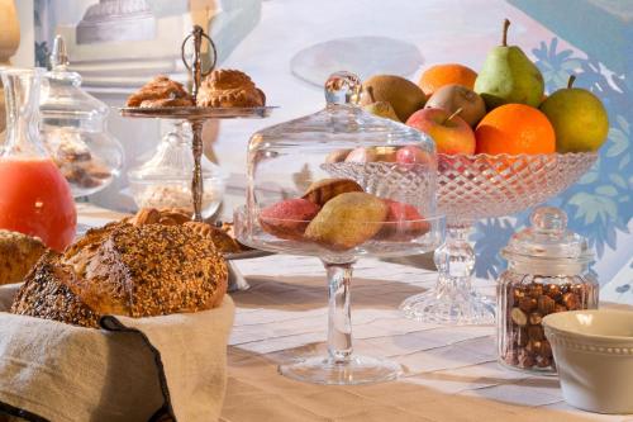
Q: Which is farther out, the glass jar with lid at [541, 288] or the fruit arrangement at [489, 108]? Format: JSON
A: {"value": "fruit arrangement"}
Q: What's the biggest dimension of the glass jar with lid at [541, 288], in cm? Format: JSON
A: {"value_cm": 15.3}
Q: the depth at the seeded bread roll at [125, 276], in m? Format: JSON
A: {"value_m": 1.277}
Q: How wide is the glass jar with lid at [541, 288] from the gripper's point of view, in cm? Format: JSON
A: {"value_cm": 9.4}
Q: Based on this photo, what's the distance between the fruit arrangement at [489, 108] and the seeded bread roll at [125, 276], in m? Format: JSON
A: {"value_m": 0.579}
